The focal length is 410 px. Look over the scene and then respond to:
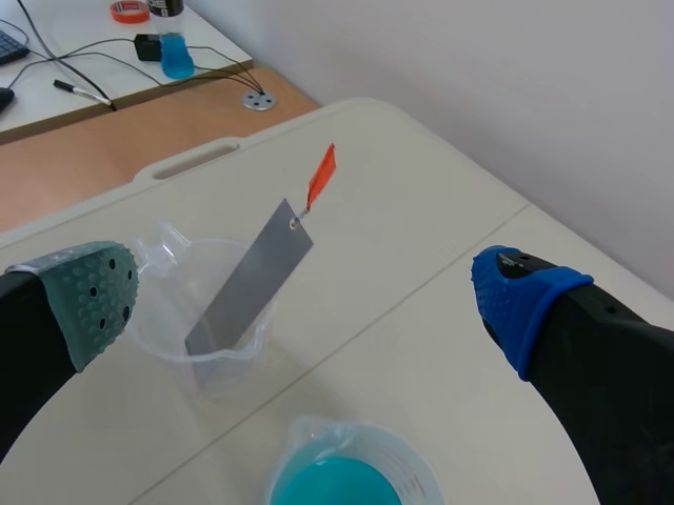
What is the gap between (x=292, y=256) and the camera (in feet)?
0.81

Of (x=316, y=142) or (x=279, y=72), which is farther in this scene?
(x=279, y=72)

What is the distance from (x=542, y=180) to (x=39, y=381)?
64.2 cm

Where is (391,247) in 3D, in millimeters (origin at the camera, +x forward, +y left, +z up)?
(411, -48, 2)

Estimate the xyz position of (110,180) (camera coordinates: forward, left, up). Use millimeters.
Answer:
(717, 409, 122)

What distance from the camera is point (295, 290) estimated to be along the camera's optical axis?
1.210 feet

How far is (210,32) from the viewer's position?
3.400 ft

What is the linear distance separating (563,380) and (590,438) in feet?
0.04

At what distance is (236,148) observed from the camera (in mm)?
481

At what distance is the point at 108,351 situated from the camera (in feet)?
1.03

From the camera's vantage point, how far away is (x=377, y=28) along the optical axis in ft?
2.28

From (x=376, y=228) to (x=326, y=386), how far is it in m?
0.17

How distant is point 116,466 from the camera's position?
268mm

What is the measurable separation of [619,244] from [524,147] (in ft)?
0.61

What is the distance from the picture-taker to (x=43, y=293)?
8.0 centimetres

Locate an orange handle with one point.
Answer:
(321, 175)

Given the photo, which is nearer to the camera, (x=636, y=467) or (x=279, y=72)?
(x=636, y=467)

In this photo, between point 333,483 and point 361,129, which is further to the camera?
point 361,129
